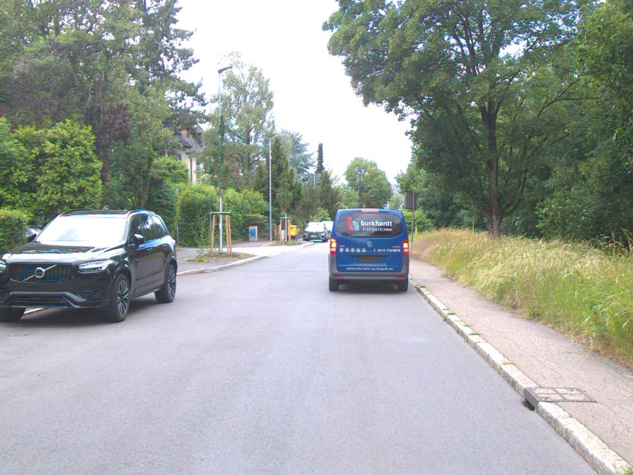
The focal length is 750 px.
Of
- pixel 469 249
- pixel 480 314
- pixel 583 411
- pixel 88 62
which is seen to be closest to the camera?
pixel 583 411

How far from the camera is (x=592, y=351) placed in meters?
8.37

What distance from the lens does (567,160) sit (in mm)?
43645

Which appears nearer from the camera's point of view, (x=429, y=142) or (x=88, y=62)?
(x=88, y=62)

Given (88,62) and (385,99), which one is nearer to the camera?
(88,62)

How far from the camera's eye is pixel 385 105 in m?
37.5

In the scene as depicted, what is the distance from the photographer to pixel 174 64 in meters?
64.3

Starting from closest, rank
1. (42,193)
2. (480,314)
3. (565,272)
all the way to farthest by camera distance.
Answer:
(565,272)
(480,314)
(42,193)

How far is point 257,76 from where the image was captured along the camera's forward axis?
69682 millimetres

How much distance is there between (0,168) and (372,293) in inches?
512

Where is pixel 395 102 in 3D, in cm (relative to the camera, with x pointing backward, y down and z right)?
(-3746, -650, 399)

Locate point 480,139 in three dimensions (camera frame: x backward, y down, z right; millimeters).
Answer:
(-36028, -4574, 8062)

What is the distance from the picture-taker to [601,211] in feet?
100

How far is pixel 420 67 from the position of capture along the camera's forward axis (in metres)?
33.8

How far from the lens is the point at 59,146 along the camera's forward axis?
24.1 meters

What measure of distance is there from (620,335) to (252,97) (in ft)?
209

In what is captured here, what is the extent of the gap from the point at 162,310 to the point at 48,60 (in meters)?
14.1

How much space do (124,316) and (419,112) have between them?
27.2 metres

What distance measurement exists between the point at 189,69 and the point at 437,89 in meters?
34.9

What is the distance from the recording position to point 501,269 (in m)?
13.1

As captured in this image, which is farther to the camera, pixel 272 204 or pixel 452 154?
pixel 272 204

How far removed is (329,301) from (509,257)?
3627mm

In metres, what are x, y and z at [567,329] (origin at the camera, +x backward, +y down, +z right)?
(-10.25, 1.22, 3.52)
